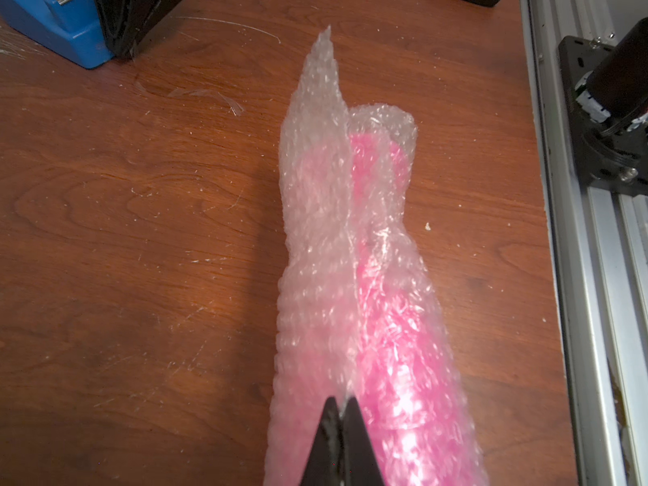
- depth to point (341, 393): 81 mm.
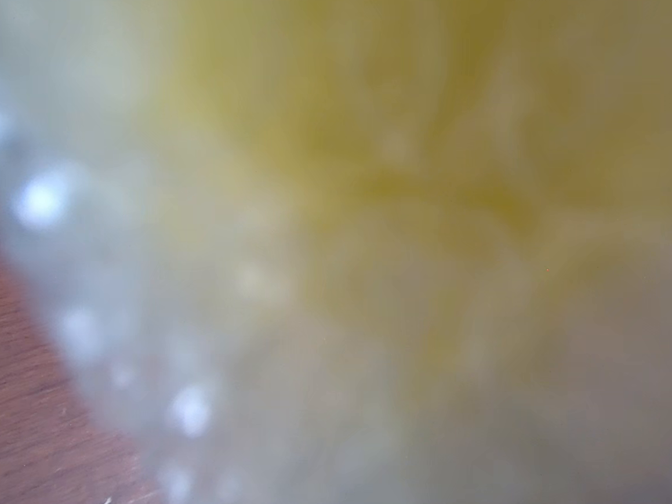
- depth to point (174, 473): 146 mm.
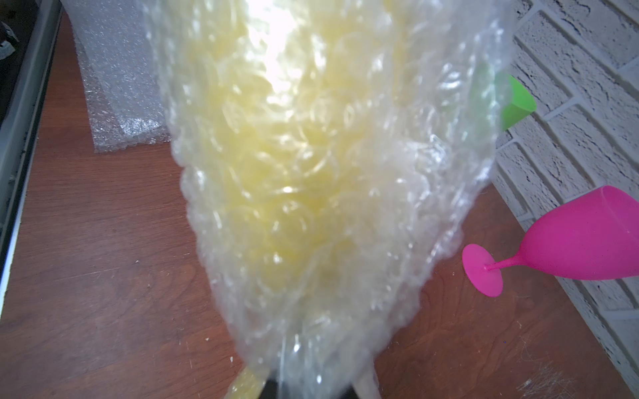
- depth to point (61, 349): 171 mm.
